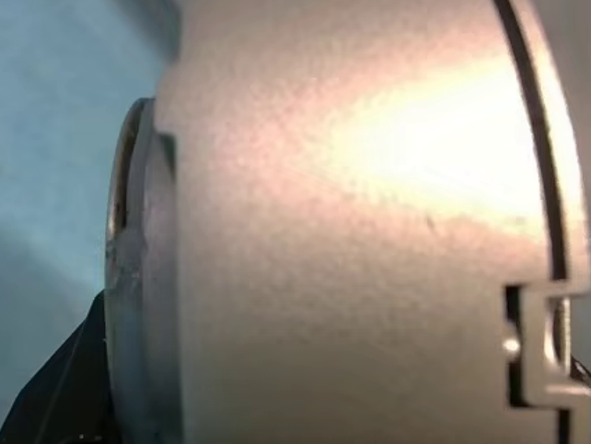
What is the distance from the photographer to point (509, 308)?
2.34 inches

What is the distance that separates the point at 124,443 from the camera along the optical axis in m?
0.06

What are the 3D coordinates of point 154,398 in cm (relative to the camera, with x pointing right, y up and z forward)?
(-1.6, -2.0, 6.0)

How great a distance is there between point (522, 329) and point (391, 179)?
21 millimetres

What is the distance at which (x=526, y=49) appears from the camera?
65 mm

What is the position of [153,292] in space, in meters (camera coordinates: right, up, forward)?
(-0.016, -0.008, 0.059)

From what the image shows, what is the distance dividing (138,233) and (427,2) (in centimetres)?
4.4

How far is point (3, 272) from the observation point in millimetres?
186

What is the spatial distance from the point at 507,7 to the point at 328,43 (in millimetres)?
23

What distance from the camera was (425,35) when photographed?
64 millimetres

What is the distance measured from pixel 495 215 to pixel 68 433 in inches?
2.10

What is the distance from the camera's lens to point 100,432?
60mm

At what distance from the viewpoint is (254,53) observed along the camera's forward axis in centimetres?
6.1

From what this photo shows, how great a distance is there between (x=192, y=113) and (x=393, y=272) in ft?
0.09

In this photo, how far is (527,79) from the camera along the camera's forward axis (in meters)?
0.06

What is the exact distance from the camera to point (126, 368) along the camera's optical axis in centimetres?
6.1

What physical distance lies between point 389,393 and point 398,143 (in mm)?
25

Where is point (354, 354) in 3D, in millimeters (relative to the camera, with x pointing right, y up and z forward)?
(6, -13, 54)
